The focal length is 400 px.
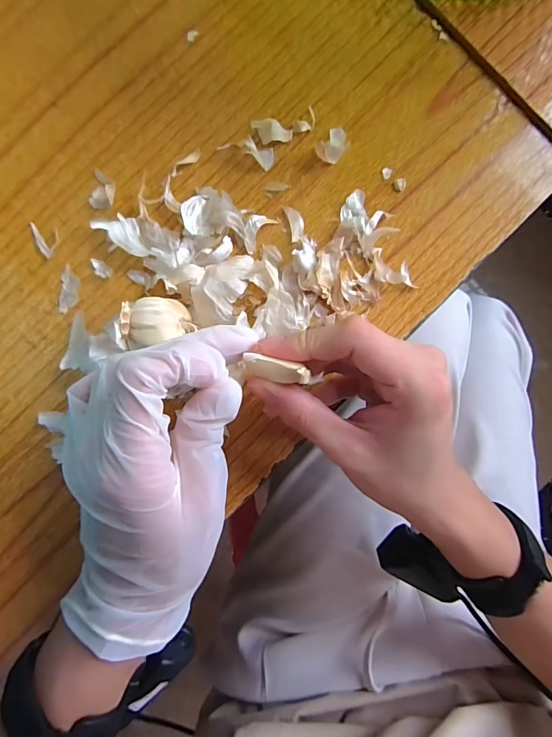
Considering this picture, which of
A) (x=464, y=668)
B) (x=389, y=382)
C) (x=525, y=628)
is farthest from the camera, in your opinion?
(x=464, y=668)

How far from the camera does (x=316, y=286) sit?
24.6cm

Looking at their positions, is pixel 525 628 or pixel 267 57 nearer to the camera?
pixel 267 57

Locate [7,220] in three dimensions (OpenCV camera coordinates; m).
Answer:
(-0.168, -0.092, 0.252)

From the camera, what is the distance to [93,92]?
0.25m

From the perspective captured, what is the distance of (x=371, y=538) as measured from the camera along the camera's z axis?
335mm

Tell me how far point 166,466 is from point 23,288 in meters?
0.16

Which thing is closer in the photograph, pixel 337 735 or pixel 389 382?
pixel 389 382

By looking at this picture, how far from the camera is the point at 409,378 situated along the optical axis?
179 mm

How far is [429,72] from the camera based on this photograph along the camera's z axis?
0.849ft

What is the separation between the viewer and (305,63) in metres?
0.26

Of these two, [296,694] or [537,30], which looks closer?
[537,30]

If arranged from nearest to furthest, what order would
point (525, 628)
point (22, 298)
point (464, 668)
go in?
point (22, 298)
point (525, 628)
point (464, 668)

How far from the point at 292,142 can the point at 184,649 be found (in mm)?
332

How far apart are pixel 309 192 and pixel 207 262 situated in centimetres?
7.9

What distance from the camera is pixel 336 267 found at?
0.833 ft

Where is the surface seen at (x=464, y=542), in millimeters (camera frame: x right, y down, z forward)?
(108, 99, 231)

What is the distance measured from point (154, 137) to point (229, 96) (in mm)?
54

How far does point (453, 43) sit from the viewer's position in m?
0.26

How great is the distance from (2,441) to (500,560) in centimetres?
31.0

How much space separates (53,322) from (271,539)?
267 millimetres

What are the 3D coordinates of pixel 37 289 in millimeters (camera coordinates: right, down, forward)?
(-149, -49, 252)

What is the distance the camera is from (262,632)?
0.36 meters
